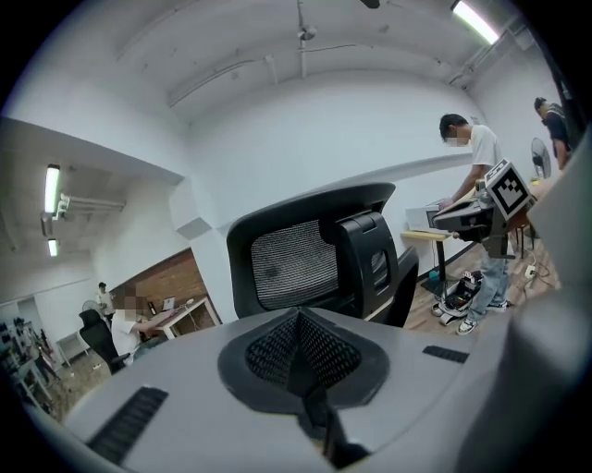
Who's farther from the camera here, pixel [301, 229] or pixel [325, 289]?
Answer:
Pixel [325, 289]
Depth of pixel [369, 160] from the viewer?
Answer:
52 inches
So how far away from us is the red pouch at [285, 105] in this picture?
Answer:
The camera can't see the red pouch from here.
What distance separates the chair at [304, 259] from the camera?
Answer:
7 inches
